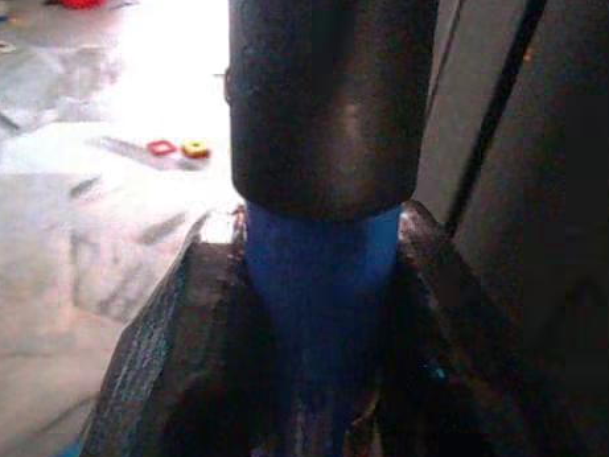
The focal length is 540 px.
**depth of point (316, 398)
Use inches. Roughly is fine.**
about 3 inches

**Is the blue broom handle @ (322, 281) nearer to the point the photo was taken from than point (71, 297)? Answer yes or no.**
yes

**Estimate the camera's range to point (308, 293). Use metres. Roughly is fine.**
about 0.07 metres

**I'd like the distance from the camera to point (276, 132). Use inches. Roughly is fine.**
about 2 inches

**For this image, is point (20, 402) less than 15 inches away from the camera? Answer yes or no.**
no

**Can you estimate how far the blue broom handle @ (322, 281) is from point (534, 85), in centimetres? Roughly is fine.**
about 44 centimetres

